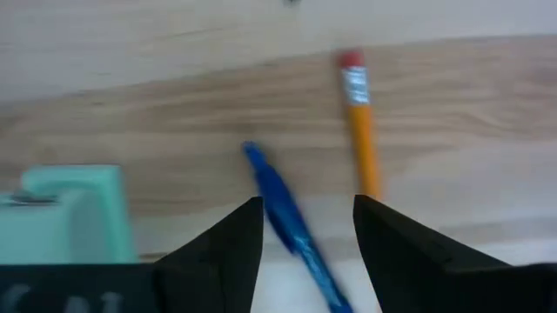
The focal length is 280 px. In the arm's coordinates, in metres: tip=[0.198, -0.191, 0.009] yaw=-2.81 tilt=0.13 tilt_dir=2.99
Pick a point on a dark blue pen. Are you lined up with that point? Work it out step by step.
Dark blue pen: pixel (281, 209)
Where the gripper would land: (298, 183)
Offset right in the image ~ -0.009 m
Offset up in the image ~ -0.010 m
Image right, in the arm's axes = (cos(yaw), sin(yaw)) = (cos(-2.81), sin(-2.81)) = (-0.946, -0.326)
Image up, in the arm's axes = (-sin(yaw), cos(yaw)) = (0.326, -0.946)
Move = offset right * image right + offset up * image up = -0.009 * (-0.946, -0.326) + (-0.010) * (0.326, -0.946) = (0.005, 0.012) m
Target = tip + move = (0.198, -0.191) + (0.005, 0.012) = (0.203, -0.179) m
Length of the move = sqrt(0.005**2 + 0.012**2) = 0.013 m
Lined up (within 0.02 m)? 0.013 < 0.02, so yes
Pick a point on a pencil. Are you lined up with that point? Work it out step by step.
Pencil: pixel (352, 64)
Where the gripper would land: (298, 183)
Offset right in the image ~ 0.020 m
Offset up in the image ~ 0.051 m
Image right, in the arm's axes = (cos(yaw), sin(yaw)) = (cos(-2.81), sin(-2.81)) = (-0.946, -0.326)
Image up, in the arm's axes = (-sin(yaw), cos(yaw)) = (0.326, -0.946)
Move = offset right * image right + offset up * image up = 0.020 * (-0.946, -0.326) + 0.051 * (0.326, -0.946) = (-0.002, -0.055) m
Target = tip + move = (0.198, -0.191) + (-0.002, -0.055) = (0.196, -0.246) m
Length of the move = sqrt((-0.002)**2 + (-0.055)**2) = 0.055 m
Lined up (within 0.02 m)? 0.055 >= 0.02, so no
